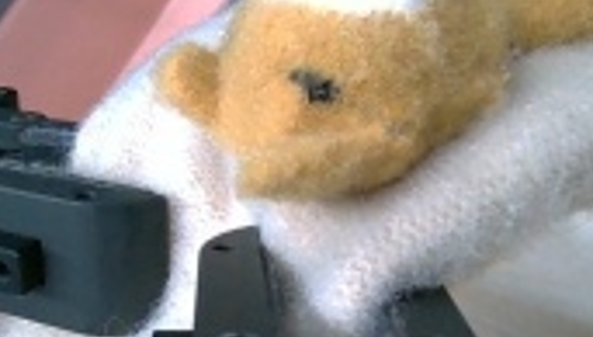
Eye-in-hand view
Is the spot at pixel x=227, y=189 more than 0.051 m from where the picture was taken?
Yep
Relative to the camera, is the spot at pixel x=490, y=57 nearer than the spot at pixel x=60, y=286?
Yep
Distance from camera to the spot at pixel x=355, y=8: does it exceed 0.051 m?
Yep
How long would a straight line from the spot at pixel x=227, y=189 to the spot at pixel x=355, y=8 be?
0.032 m
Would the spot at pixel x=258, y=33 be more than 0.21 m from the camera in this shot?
Nope
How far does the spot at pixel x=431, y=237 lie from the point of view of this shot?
0.090 m
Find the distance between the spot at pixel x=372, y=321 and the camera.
0.089 m
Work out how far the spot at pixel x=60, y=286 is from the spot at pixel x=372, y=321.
0.057 m
